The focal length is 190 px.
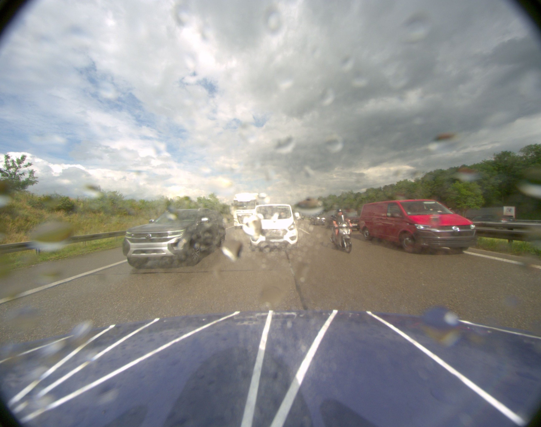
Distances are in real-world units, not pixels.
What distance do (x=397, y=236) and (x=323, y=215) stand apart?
15597mm

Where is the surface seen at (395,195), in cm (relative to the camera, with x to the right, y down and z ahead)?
(3688, -597, 5660)

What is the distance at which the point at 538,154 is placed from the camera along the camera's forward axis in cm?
5302

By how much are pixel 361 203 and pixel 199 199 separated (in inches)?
2433

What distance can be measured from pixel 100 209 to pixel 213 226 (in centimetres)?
1893

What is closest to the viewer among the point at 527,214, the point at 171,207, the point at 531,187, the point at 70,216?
the point at 70,216

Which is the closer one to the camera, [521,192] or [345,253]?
[345,253]

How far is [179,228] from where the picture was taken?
19.3 ft

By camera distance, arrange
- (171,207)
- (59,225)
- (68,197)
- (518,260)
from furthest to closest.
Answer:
(171,207) > (68,197) > (59,225) > (518,260)

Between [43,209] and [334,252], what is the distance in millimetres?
21018

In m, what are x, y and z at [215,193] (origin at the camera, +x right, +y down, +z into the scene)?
(-19.10, -7.59, 64.12)

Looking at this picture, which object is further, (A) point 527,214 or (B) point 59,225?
(A) point 527,214

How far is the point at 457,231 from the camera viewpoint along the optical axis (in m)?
5.82

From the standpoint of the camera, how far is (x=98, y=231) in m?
16.3

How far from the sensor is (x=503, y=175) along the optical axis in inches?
2518

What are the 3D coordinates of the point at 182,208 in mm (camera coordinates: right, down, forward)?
(-17152, -1447, 36686)

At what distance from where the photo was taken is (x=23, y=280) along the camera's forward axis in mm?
5256

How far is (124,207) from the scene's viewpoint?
2242 centimetres

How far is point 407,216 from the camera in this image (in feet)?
22.2

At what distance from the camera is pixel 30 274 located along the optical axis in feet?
19.1

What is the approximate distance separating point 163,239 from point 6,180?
2007cm

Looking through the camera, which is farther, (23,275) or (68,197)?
(68,197)

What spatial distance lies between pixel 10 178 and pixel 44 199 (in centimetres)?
241
